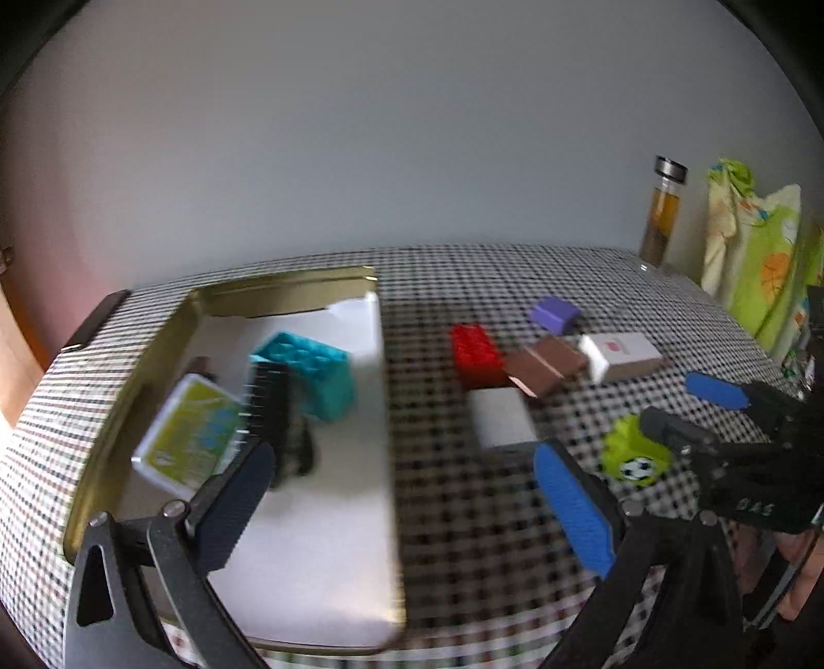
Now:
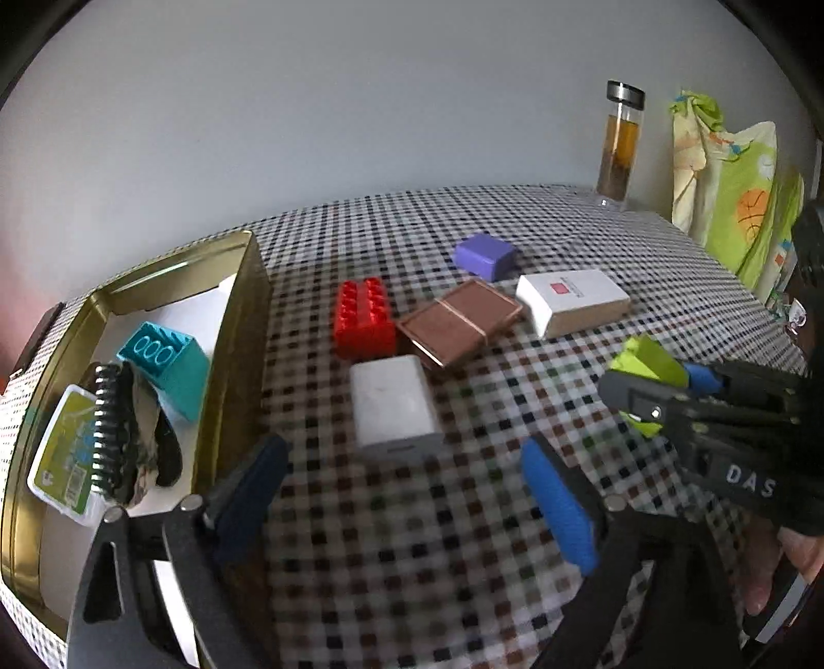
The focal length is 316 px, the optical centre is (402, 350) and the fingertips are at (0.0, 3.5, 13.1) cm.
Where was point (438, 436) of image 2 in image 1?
[536, 444]
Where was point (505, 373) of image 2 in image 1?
[572, 406]
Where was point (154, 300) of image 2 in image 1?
[258, 309]
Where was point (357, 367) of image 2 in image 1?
[474, 392]
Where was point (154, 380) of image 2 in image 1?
[304, 382]
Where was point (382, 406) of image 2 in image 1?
[499, 421]
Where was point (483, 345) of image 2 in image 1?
[559, 384]
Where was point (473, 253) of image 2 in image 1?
[547, 312]
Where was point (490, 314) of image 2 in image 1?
[564, 363]
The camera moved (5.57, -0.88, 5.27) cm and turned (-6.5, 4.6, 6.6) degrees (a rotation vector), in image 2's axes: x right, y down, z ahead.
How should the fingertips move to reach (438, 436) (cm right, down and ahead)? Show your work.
Same point in image 1: (536, 444)
Lens distortion: too large to triangulate
Estimated depth ≈ 12.8 cm
Right of the camera = (x - centre x) · depth / focal length = (438 - 402) · 12.8 / 316 = 1.5 cm
Down from the camera = (y - centre y) · depth / focal length = (436 - 350) · 12.8 / 316 = 3.5 cm
Offset = (right, down, depth) - fingertips = (1.5, 3.5, 12.8) - (0.0, 3.5, 13.1) = (1.5, 0.0, -0.3) cm
Between the fingers? yes
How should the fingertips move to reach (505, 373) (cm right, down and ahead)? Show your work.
Same point in image 1: (572, 406)
Lens distortion: too large to triangulate
Estimated depth ≈ 17.1 cm
Right of the camera ≈ 5.8 cm
Down from the camera ≈ 1.3 cm
Offset = (right, down, depth) - fingertips = (5.8, 1.3, 17.1) - (0.0, 3.5, 13.1) = (5.8, -2.2, 4.0) cm
Between the fingers? no
